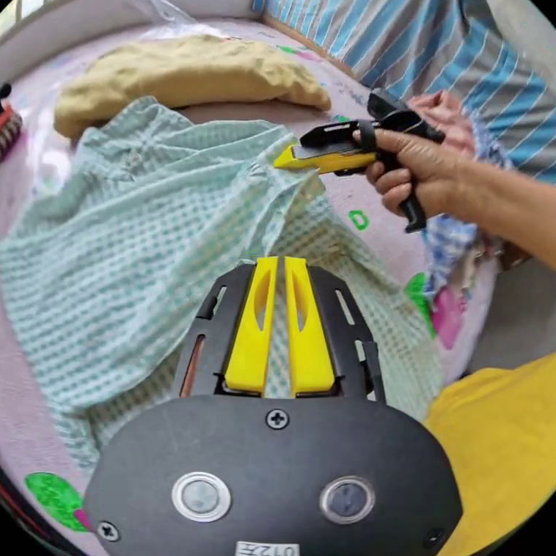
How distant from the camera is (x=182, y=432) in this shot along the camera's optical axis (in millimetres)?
44

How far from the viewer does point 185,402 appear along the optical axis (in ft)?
0.167

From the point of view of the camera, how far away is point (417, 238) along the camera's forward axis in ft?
1.589

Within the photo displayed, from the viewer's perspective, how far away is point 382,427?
1.79 inches

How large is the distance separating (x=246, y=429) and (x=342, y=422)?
0.026 m

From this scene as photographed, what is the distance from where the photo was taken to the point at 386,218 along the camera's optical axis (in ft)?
1.515

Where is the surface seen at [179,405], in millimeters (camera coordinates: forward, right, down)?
(50, -28, 37)

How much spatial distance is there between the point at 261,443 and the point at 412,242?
22.78 inches

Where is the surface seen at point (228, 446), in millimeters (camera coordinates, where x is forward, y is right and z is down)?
(42, -12, 44)

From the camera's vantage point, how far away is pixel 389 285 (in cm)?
39.1

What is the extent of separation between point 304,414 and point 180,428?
0.113ft

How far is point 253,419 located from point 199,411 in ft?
0.050

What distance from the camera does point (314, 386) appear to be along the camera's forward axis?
0.210 feet

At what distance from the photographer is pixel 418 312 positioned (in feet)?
1.325

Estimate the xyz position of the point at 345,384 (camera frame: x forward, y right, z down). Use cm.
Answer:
(6.3, 2.3, 3.6)

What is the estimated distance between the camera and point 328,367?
0.228ft
